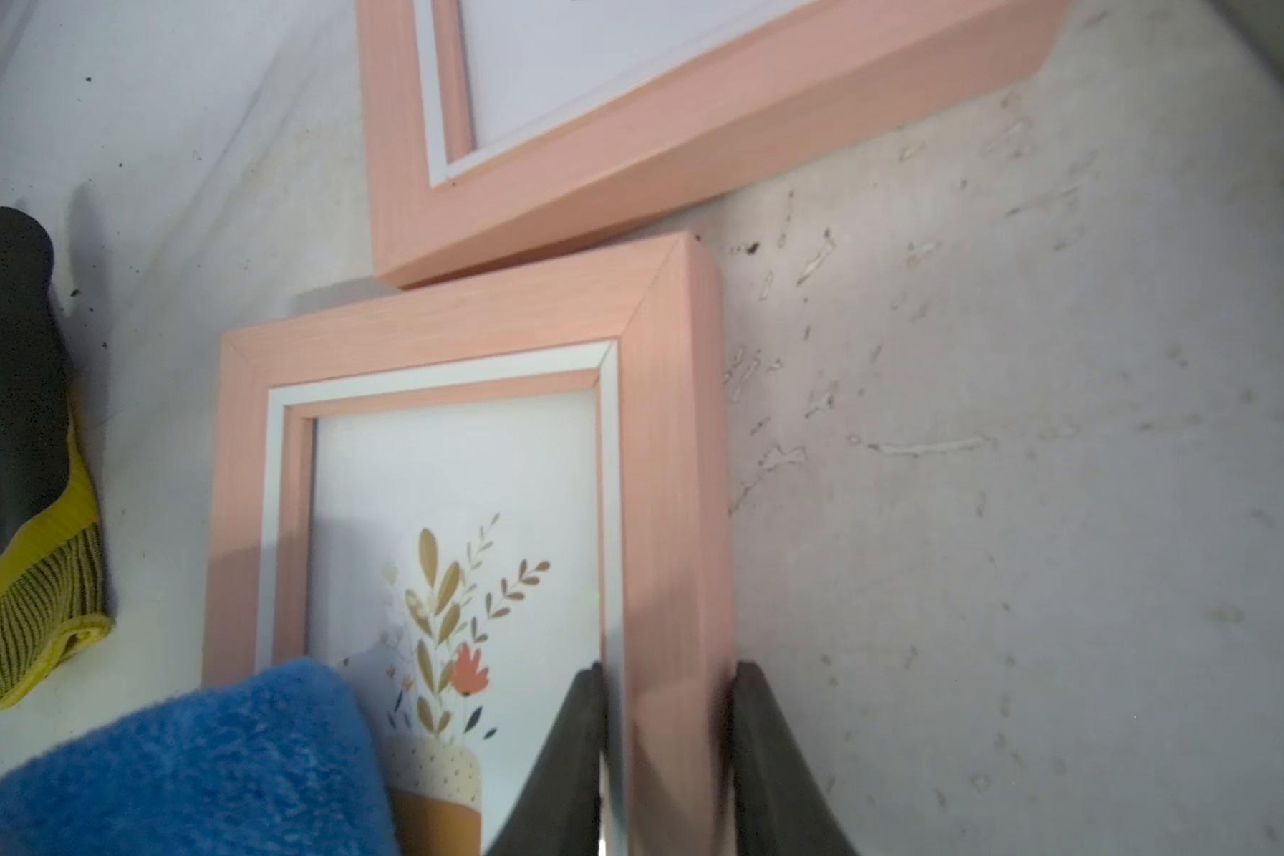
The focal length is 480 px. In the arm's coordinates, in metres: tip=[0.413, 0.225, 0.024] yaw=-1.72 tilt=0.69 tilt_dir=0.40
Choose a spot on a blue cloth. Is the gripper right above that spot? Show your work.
Blue cloth: at (135, 780)
Going straight down, the gripper lands at: (667, 698)
Error right in the picture ≈ -0.118 m
Error up in the picture ≈ -0.025 m
Picture right, in the arm's axes = (cos(yaw), sin(yaw)) = (cos(-1.72), sin(-1.72)) = (-0.149, -0.989)
Picture up, in the arm's axes = (-sin(yaw), cos(yaw)) = (0.989, -0.149)
Move = error right × picture right + error up × picture up = -0.118 × (-0.149, -0.989) + (-0.025) × (0.989, -0.149) = (-0.007, 0.120) m
Goal = tip + move = (0.413, 0.225) + (-0.007, 0.120) = (0.406, 0.345) m
Length of the move = √((-0.007)² + 0.120²) = 0.120 m
Lined up (within 0.02 m)? 0.120 ≥ 0.02, so no
